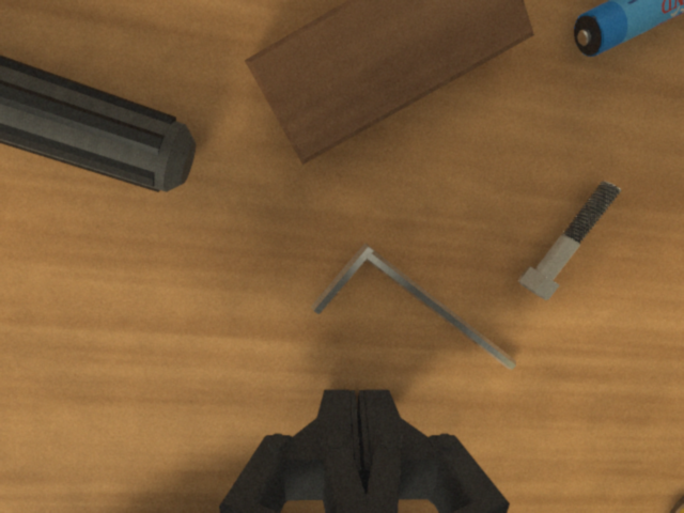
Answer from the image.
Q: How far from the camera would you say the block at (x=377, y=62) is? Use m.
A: 0.092 metres
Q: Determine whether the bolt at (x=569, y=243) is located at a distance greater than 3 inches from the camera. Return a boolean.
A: true
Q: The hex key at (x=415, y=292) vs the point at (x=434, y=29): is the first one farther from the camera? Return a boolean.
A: true
